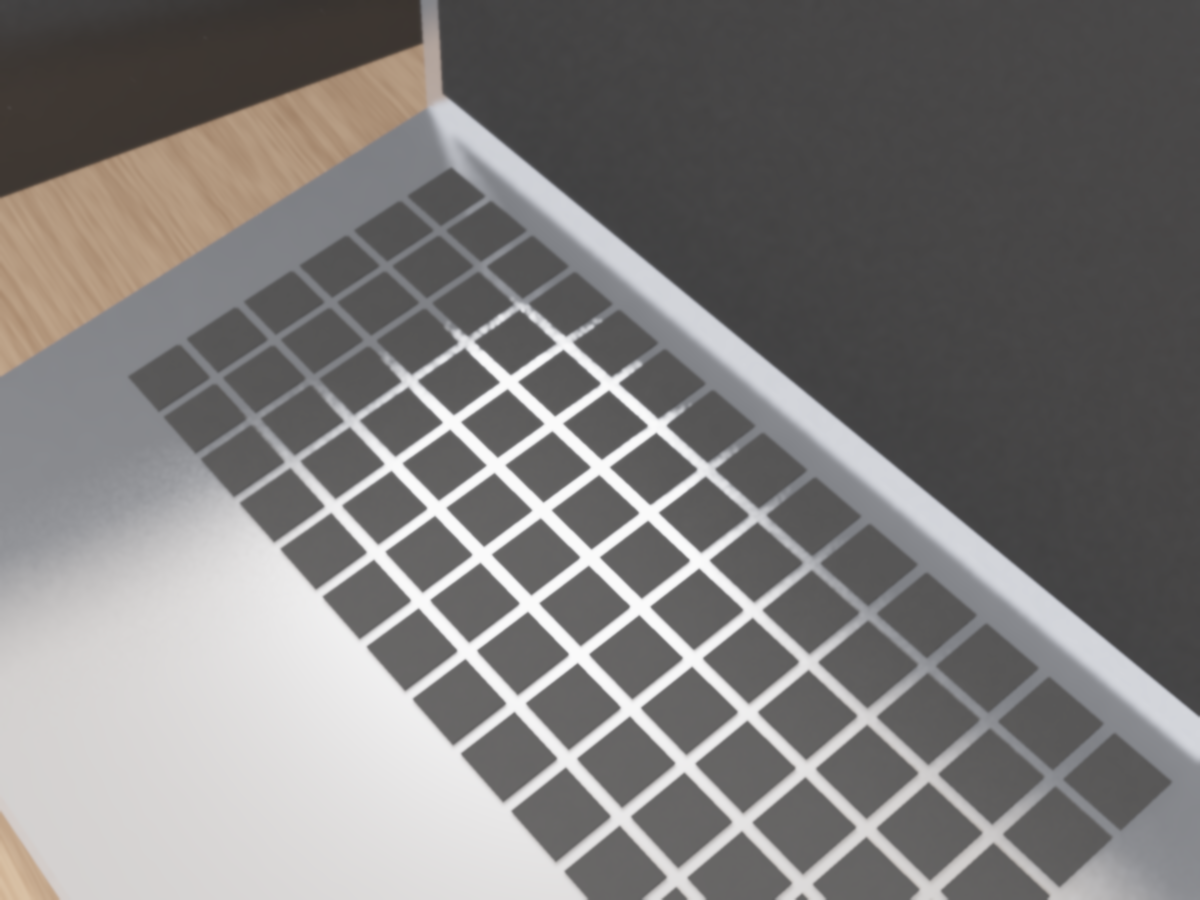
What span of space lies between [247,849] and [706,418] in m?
0.155

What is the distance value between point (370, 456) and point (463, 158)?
4.27 inches

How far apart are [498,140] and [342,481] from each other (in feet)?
0.389

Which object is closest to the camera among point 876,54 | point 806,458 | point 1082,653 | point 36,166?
point 876,54

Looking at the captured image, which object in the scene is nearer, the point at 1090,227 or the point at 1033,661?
the point at 1090,227

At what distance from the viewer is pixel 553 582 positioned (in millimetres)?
427

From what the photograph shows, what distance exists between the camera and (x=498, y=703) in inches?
16.06

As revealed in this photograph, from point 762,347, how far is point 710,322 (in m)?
0.021

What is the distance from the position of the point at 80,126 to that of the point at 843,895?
1.076ft

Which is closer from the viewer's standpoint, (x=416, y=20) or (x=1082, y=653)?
(x=1082, y=653)

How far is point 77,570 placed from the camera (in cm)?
44.3

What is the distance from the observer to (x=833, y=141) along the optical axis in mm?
386

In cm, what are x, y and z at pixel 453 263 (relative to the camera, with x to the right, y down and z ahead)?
(-4.1, -5.2, 49.0)

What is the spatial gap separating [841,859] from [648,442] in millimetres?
120

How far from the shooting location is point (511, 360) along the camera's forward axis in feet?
1.534

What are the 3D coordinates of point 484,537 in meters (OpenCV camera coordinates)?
(-0.029, 0.022, 0.435)

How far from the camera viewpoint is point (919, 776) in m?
0.388

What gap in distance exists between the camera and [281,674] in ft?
1.377

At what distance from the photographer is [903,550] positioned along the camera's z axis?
1.385 ft

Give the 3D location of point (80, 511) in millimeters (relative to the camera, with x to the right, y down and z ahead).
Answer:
(-134, 16, 454)

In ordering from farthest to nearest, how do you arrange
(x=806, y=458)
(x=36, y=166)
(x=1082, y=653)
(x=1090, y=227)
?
(x=36, y=166) → (x=806, y=458) → (x=1082, y=653) → (x=1090, y=227)

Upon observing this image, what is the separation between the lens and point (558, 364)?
465 millimetres
